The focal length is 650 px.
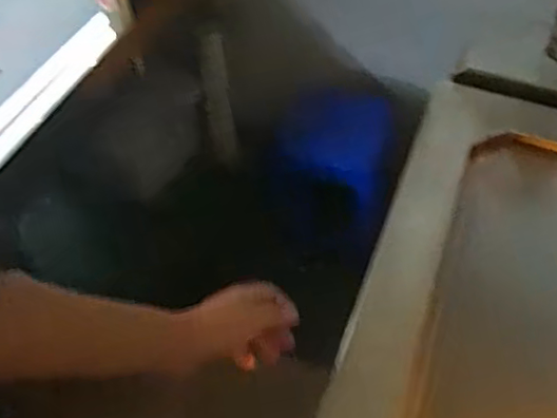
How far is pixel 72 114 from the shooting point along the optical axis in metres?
1.51

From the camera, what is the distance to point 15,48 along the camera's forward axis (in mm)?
1864

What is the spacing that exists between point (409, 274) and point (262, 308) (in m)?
0.19

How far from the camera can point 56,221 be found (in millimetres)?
1561

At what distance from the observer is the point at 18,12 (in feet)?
5.99

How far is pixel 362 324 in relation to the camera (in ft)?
2.37

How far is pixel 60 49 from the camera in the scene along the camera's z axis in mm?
1894

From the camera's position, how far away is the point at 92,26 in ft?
6.32

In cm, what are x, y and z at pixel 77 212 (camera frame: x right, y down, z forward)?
(-46.3, 0.8, 158.3)

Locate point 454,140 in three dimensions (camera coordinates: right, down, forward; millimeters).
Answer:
(239, -92, 857)

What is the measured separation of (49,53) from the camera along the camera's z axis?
1.89m

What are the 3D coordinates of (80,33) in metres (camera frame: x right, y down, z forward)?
(-0.553, -0.500, 1.915)

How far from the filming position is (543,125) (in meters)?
0.91
